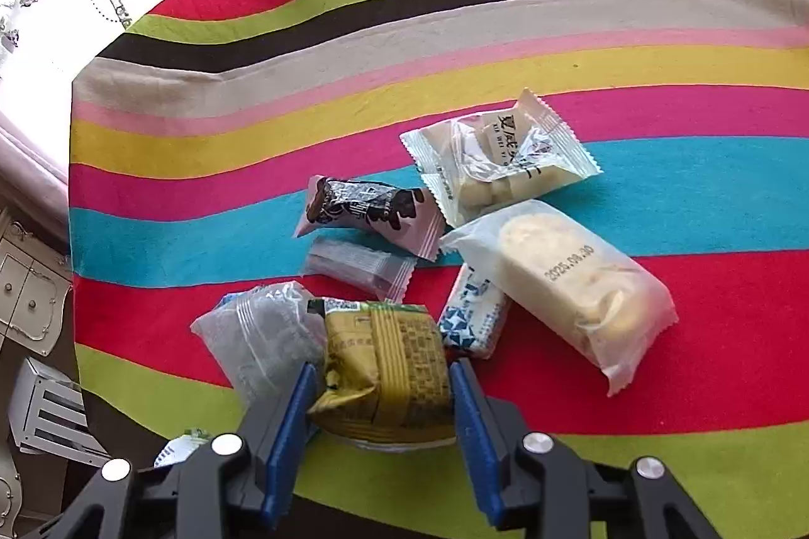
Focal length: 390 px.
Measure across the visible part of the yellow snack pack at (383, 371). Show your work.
Real size ~ 4.8 cm
Endpoints: (382, 444), (385, 302)
Size in pixels = sqrt((385 - 382)**2 + (444 - 302)**2) = 142 px
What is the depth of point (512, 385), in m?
0.133
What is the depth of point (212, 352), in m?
0.161
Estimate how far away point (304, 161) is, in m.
0.266
